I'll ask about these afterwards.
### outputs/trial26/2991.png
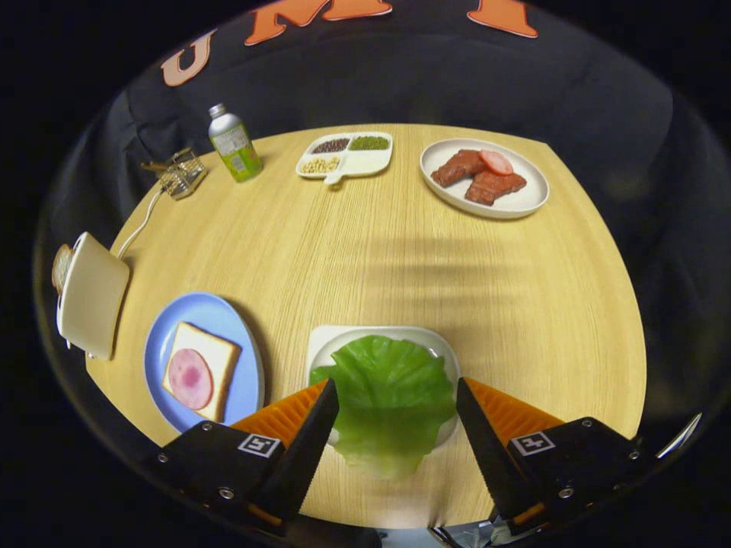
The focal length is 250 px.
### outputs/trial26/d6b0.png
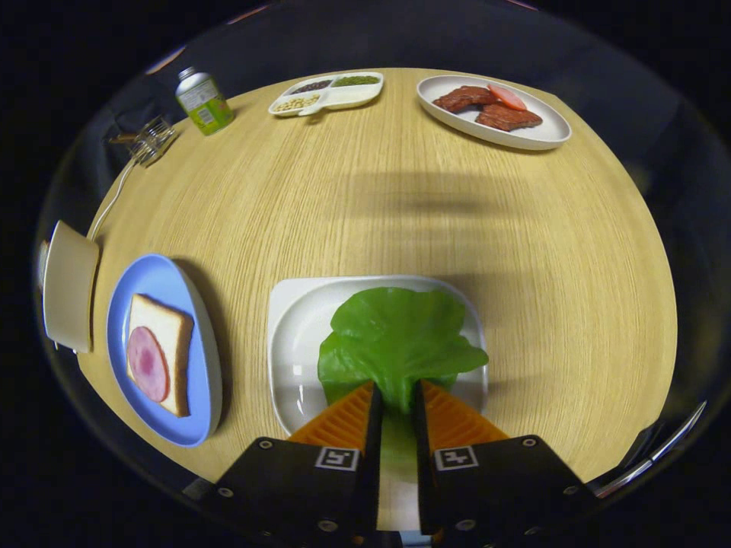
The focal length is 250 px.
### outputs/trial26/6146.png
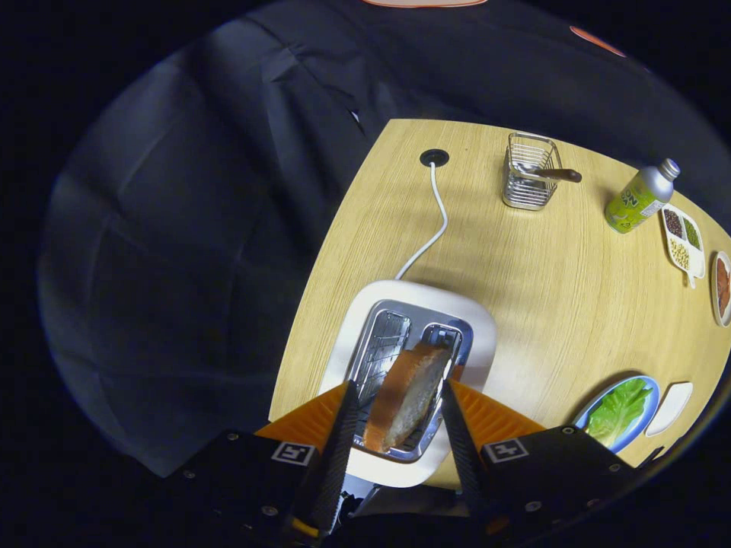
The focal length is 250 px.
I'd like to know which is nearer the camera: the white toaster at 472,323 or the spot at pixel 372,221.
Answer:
white toaster at 472,323
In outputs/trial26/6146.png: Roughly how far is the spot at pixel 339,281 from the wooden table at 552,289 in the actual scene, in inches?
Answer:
13.4
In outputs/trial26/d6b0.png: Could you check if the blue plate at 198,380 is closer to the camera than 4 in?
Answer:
no
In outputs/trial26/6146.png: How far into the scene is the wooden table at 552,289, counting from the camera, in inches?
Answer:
11.3
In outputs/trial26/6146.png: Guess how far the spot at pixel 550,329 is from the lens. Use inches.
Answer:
10.8
